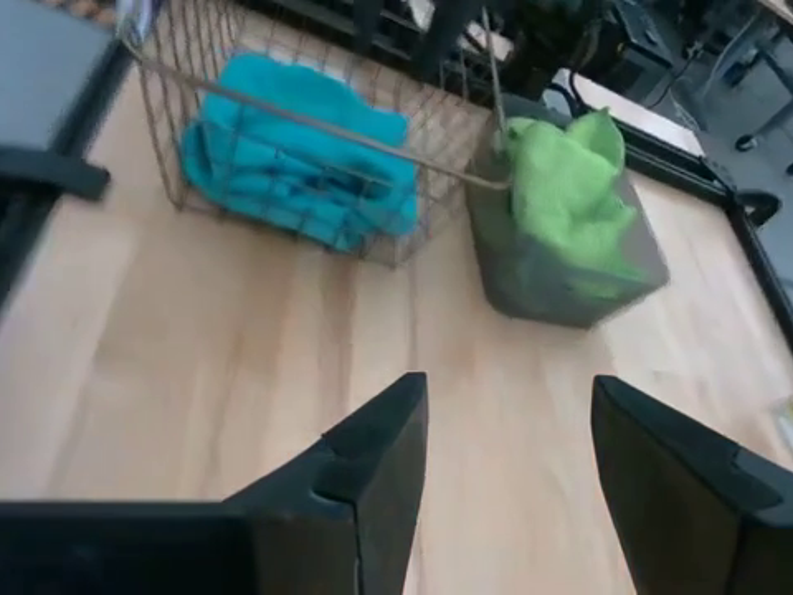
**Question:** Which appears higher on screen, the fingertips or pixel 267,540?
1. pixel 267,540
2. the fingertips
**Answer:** 2.

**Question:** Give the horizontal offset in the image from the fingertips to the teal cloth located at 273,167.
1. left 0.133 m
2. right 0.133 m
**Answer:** 1.

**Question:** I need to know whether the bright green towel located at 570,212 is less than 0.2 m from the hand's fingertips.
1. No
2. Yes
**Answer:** 1.

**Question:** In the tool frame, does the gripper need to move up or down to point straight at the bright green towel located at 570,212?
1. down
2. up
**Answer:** 1.

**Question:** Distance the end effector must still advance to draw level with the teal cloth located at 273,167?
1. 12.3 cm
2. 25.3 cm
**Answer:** 2.

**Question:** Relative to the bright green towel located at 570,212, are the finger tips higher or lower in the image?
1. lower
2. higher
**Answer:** 1.

